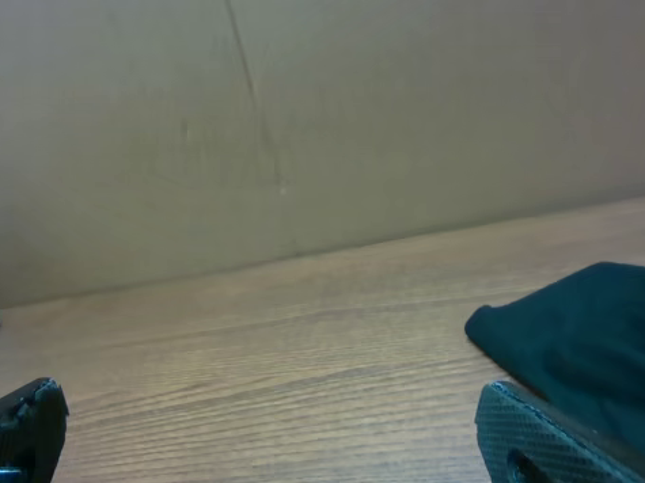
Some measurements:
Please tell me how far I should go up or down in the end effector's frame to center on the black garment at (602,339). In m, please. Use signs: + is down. 0.132
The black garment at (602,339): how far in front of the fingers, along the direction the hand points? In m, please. 0.199
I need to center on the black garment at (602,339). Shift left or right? right
